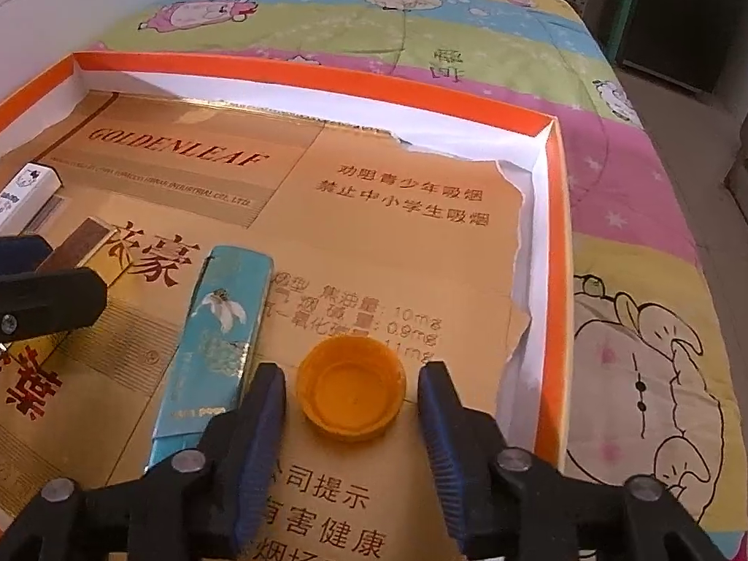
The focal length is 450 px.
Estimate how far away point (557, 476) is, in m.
0.07
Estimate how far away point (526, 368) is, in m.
0.13
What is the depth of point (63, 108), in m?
0.24
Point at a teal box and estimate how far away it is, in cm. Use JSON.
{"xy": [214, 341], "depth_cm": 12.5}
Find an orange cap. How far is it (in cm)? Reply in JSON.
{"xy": [351, 388], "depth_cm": 12.3}
